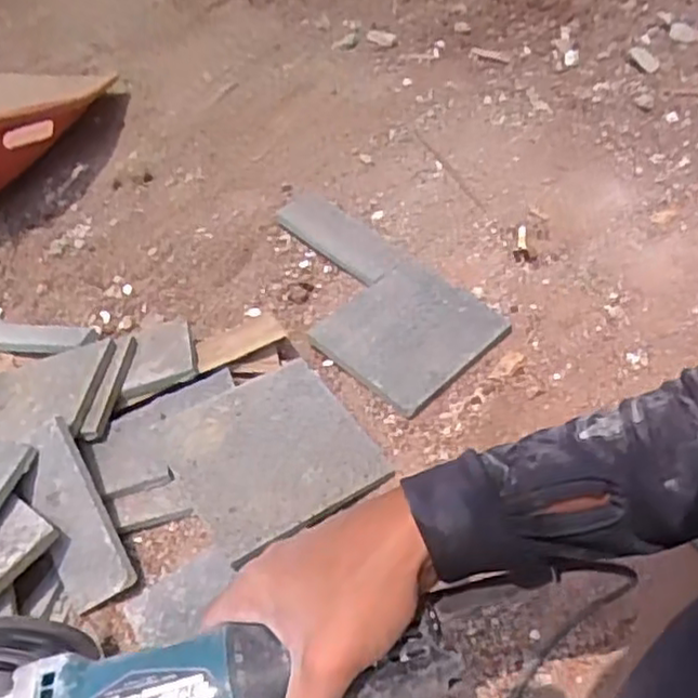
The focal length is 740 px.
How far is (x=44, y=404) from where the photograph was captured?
26.16 inches

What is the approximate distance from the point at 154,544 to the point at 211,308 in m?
0.261

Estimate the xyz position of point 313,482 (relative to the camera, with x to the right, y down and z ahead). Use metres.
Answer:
(-0.030, 0.112, 0.625)

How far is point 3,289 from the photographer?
0.835 m

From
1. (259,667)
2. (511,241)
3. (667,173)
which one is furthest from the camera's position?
(667,173)

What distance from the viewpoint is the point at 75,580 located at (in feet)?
1.981

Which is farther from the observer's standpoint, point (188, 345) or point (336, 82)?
point (336, 82)

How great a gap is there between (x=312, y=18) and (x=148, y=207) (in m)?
0.460

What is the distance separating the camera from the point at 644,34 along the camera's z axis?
1114mm

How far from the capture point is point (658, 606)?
549mm

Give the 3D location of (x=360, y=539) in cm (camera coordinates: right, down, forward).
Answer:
(0.5, 8.5, 33.0)

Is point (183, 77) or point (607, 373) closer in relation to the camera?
point (607, 373)

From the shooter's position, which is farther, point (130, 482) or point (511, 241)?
point (511, 241)

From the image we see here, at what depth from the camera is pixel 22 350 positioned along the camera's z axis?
29.01 inches

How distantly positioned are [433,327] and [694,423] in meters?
0.412

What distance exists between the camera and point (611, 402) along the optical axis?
2.243 ft

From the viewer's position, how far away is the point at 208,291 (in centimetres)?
80.2

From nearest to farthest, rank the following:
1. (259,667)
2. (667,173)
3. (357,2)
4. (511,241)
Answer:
1. (259,667)
2. (511,241)
3. (667,173)
4. (357,2)

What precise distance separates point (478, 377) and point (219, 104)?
589 millimetres

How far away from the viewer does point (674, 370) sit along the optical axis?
698 mm

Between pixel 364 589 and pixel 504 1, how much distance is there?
1.137 metres

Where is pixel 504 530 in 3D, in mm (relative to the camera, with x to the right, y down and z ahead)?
(68, 79, 322)

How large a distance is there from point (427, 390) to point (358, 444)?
0.082m
